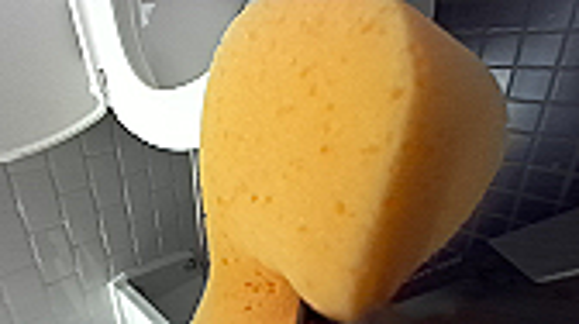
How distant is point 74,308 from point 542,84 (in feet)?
3.935

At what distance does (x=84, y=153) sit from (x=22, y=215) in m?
0.197

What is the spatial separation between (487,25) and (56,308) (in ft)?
3.890

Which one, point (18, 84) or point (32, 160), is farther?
point (32, 160)

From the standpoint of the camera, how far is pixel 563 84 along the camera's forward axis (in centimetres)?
45.0

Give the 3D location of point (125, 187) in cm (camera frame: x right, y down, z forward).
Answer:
(-46.2, 6.9, 89.1)

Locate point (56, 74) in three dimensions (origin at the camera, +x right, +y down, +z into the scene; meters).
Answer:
(-0.356, -0.144, 0.474)

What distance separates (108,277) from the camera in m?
0.914

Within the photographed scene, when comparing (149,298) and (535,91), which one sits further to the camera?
(149,298)

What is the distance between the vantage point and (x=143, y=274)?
0.961 m

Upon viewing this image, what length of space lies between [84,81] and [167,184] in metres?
0.543

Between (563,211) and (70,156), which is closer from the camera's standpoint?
(563,211)

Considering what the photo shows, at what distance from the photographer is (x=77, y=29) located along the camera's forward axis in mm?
475

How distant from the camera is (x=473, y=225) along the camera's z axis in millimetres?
584

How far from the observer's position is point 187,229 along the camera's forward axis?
3.630ft

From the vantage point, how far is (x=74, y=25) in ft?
1.566

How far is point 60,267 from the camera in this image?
0.803m
